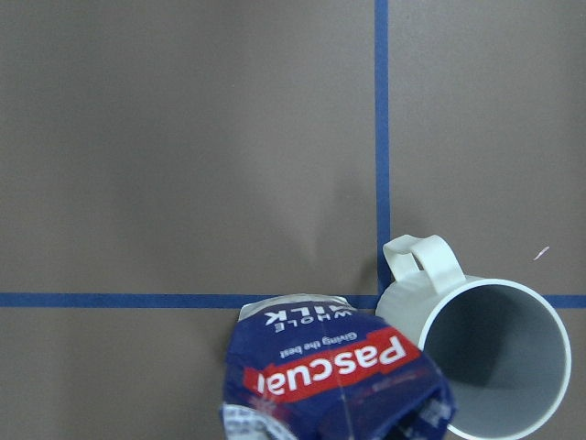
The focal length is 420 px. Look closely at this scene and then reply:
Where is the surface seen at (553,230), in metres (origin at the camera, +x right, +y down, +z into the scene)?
(0.198, 0.007, 0.322)

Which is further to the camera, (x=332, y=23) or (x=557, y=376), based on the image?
(x=332, y=23)

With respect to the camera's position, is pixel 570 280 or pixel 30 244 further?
pixel 570 280

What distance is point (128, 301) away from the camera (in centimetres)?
29.9

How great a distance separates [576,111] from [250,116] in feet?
0.820

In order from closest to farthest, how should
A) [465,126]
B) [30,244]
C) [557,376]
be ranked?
1. [557,376]
2. [30,244]
3. [465,126]

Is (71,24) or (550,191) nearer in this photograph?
(71,24)

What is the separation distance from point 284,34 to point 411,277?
0.196m

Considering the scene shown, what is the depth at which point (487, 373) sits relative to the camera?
269 mm

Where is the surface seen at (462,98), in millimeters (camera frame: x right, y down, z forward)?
(128, -93, 320)

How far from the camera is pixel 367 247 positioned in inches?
12.28

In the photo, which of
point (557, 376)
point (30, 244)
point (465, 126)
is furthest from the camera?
point (465, 126)

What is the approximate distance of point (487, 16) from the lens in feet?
1.058

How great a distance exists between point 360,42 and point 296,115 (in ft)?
0.240

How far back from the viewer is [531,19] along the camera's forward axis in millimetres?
325

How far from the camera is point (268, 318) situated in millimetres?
218

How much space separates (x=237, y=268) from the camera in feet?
1.000

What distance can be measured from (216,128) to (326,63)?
94 millimetres

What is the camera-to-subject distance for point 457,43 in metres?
0.320

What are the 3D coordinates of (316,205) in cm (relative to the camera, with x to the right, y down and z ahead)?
(1.7, -1.2, 31.0)

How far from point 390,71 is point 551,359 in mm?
217

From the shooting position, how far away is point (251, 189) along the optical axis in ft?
1.007

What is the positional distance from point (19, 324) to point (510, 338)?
32.4cm
